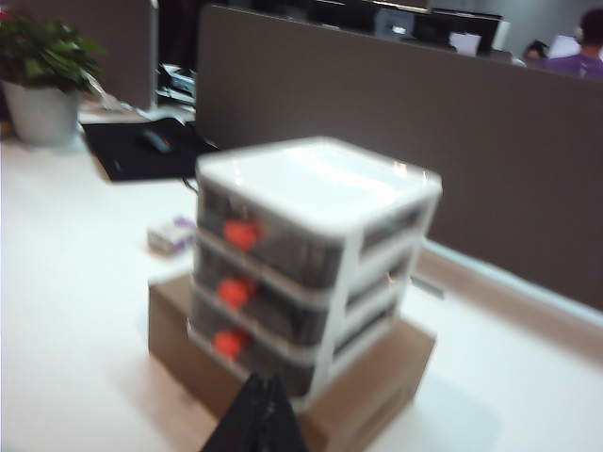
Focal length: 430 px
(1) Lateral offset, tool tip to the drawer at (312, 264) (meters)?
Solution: Right 0.009 m.
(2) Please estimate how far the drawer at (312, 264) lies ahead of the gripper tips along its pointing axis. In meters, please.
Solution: Around 0.147 m.
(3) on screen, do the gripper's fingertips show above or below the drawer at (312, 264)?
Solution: Below.
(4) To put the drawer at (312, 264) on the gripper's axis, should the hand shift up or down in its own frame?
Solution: Down.
